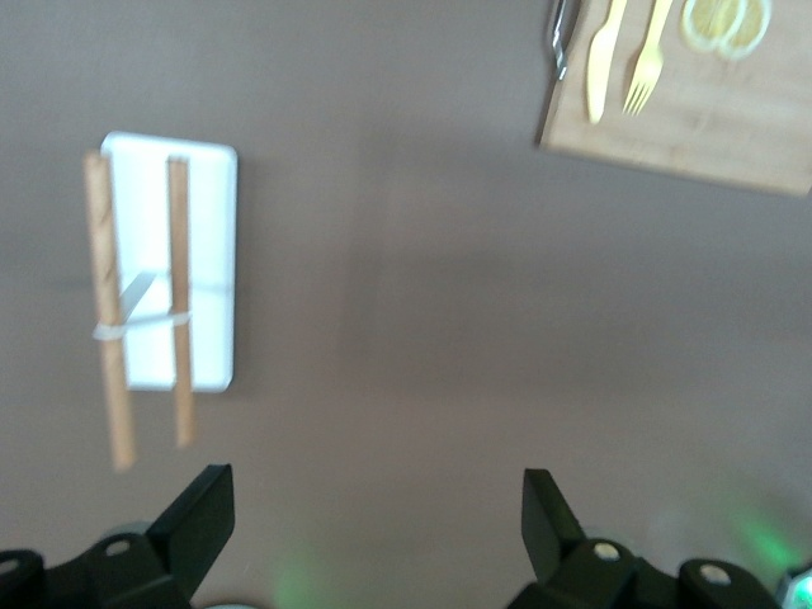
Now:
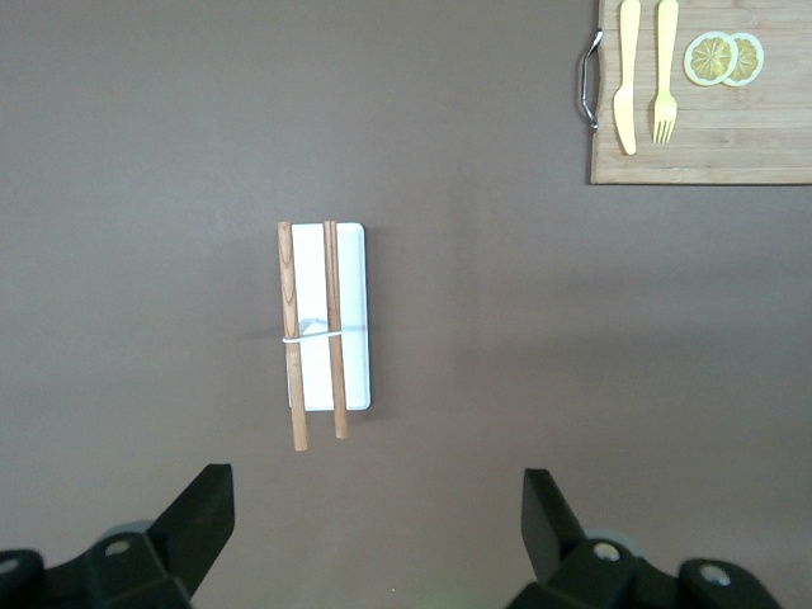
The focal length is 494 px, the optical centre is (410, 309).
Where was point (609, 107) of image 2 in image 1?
[584, 50]
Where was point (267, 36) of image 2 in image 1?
out of view
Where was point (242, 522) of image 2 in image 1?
[55, 506]
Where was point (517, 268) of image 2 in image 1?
[433, 238]
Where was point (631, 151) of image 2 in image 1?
[595, 114]
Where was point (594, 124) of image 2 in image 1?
[561, 69]
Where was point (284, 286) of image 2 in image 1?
[98, 255]
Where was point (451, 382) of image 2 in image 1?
[335, 363]
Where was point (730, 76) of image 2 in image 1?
[728, 40]
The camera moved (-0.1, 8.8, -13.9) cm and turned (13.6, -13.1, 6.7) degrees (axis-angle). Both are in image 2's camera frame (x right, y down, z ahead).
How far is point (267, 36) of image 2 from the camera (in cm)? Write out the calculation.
In image 1: out of view, so can't triangulate
Depth ≈ 57.7 cm
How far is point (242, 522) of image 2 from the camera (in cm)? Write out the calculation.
In image 1: (55, 506)
Lens distortion: small
With the camera's turn undone = (55, 506) rotated by (-13.6, 13.1, -6.7) degrees = (201, 658)
Disparity in y = 658 - 522 = 136 px
Pixels from centre = 658 - 309 = 349 px
Depth = (focal length · move down - pixels from centre · move ahead) / disparity = (494 · 8.8 - 349 · (-13.9)) / 136 = (4347.2 - (-4851.1)) / 136 = 9198.3 / 136 = 67.6 cm
